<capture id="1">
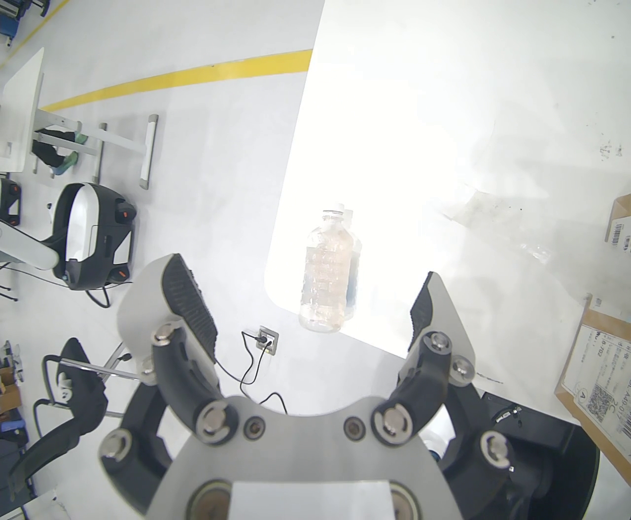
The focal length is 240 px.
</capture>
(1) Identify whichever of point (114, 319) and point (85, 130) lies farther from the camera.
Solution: Point (114, 319).
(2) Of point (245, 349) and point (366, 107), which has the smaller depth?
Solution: Point (366, 107).
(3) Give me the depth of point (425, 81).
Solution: Approx. 30.3 centimetres.
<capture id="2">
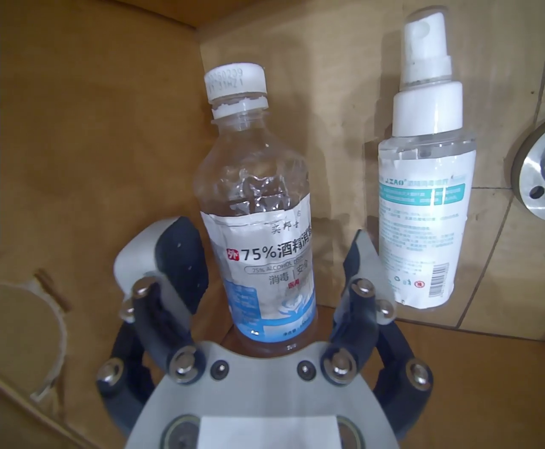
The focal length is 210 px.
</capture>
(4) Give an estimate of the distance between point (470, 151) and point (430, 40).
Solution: Approx. 5.9 centimetres.
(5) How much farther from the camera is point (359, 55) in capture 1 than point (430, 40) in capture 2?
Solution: 24.9 centimetres.
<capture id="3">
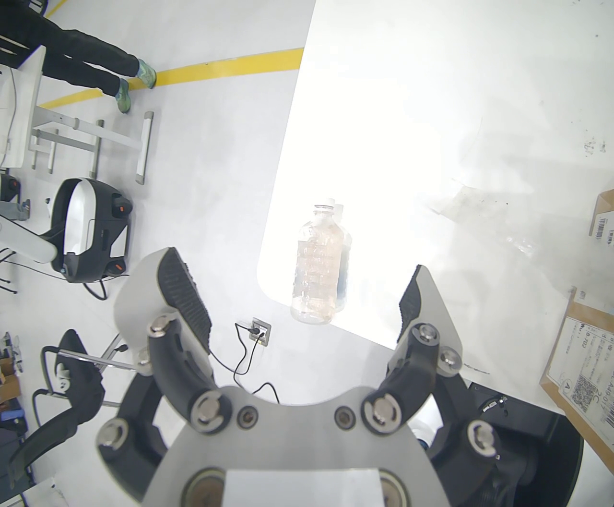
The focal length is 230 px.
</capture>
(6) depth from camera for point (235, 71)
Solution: Approx. 118.4 centimetres.
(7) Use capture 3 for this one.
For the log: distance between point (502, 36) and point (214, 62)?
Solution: Approx. 148.5 centimetres.
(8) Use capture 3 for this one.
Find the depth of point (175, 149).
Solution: Approx. 137.9 centimetres.
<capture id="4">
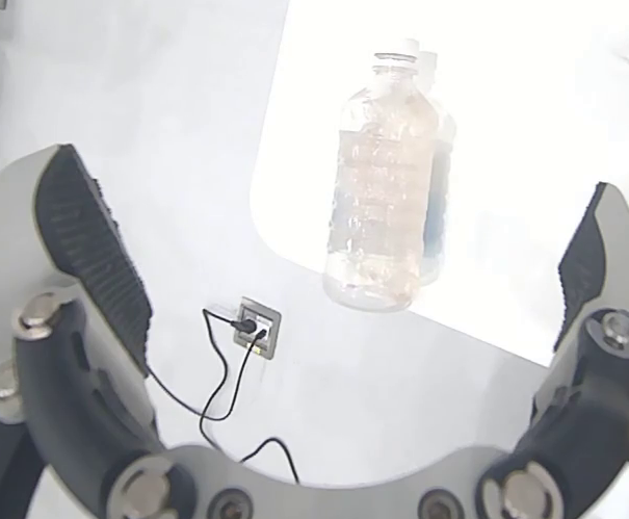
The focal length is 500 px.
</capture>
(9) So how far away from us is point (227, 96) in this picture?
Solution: Approx. 114.7 centimetres.
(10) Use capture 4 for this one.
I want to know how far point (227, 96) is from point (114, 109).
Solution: Approx. 37.1 centimetres.
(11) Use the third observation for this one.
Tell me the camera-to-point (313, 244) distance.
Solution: Approx. 34.8 centimetres.
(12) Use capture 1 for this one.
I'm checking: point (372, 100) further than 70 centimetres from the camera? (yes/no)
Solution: No.
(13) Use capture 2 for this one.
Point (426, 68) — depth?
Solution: Approx. 9.4 centimetres.
